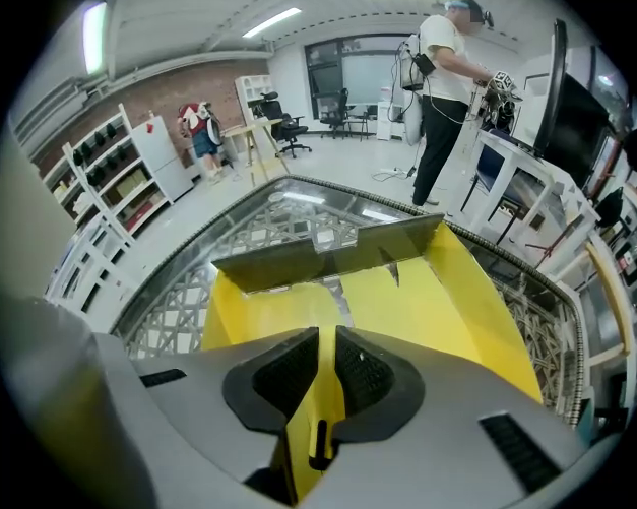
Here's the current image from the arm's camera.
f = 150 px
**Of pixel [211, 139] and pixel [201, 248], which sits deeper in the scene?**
The farther one is pixel [211, 139].

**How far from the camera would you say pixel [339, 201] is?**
Around 0.23m.

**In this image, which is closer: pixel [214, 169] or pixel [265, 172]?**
Pixel [265, 172].

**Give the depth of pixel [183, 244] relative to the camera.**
Roughly 0.20m from the viewpoint.

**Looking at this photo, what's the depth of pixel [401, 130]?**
It's 2.57m away.

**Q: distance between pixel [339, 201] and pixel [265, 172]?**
I'd say 1.51m.

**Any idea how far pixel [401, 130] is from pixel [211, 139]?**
Estimated: 3.78m.

